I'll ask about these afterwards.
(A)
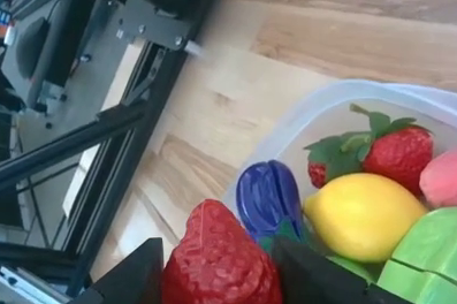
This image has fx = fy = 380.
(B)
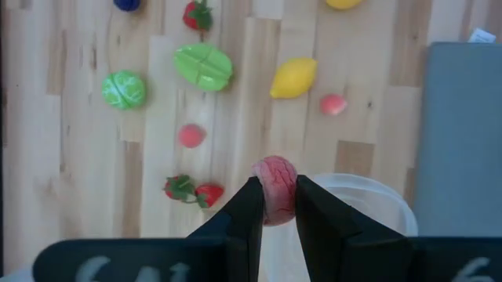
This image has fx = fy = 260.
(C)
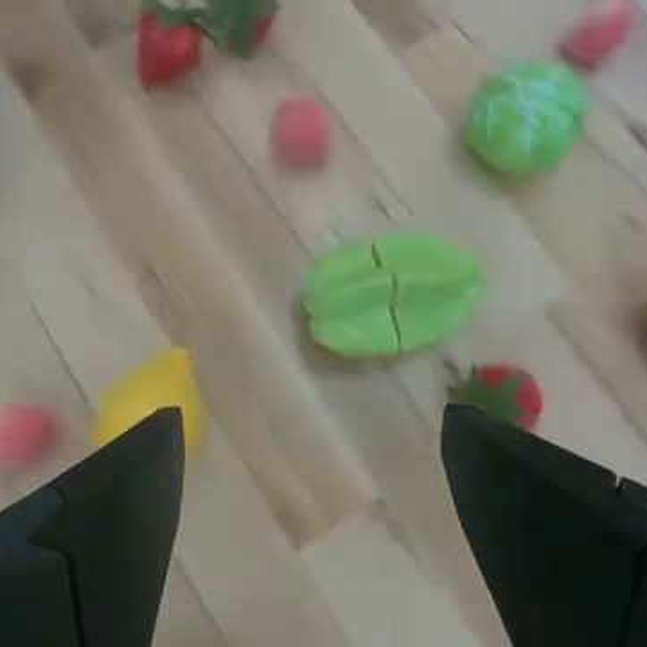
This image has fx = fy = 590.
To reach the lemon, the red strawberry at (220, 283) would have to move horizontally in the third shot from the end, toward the right.
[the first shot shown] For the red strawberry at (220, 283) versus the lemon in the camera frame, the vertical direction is down.
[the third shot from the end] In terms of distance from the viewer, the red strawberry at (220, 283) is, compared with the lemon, closer.
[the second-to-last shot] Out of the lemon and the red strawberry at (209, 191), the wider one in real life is the lemon.
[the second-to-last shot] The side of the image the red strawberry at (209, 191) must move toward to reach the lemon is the right.
